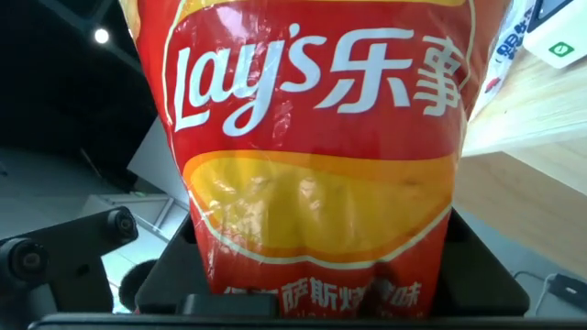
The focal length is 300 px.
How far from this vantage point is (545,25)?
313 mm

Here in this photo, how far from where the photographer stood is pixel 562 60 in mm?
331

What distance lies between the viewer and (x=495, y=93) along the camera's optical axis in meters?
0.49

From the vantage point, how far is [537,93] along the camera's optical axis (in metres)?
0.38

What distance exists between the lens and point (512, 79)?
1.502ft

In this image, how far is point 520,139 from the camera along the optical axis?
1.211 feet

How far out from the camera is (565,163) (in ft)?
1.18

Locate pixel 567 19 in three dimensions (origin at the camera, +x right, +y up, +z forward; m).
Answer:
(0.265, 0.143, 0.288)

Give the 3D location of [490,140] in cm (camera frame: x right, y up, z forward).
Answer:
(29.0, 3.8, 43.8)

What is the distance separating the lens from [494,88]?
1.596ft

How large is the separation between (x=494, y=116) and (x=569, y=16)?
190mm

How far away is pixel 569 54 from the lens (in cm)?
32.0

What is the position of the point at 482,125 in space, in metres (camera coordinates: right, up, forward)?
(0.309, 0.068, 0.484)
